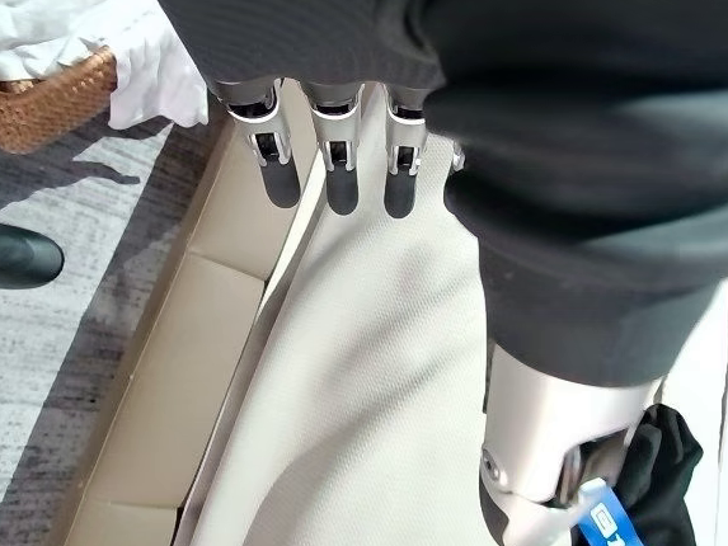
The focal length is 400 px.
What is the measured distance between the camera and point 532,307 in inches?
2.42

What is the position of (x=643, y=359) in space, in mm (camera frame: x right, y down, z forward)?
(42, 13, 59)

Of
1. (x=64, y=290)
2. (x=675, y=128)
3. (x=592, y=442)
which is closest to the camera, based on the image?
(x=675, y=128)

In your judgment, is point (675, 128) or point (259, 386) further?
point (259, 386)

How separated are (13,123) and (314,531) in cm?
38.8

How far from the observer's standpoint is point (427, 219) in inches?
12.85

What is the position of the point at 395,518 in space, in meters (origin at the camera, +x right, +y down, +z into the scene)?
(0.022, 0.170, 0.269)

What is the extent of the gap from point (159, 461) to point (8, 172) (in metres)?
0.373

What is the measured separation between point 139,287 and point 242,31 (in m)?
0.523

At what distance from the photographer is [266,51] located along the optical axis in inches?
3.08

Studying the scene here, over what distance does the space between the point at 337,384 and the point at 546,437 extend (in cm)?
25.1

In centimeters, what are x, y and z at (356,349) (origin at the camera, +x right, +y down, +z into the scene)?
(-0.6, 6.1, 31.2)

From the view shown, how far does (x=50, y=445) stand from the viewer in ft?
1.489

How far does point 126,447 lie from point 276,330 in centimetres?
14.6

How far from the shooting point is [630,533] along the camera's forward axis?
1.102ft

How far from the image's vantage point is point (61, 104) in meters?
0.334

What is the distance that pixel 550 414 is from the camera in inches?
2.65

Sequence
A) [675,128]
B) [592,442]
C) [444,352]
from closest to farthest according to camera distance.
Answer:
[675,128]
[592,442]
[444,352]

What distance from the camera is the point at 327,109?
14.8 cm

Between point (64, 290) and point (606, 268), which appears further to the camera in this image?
point (64, 290)

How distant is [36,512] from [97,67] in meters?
0.477

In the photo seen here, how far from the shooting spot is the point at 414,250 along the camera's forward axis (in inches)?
12.64

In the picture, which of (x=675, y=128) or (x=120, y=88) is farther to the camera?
(x=120, y=88)
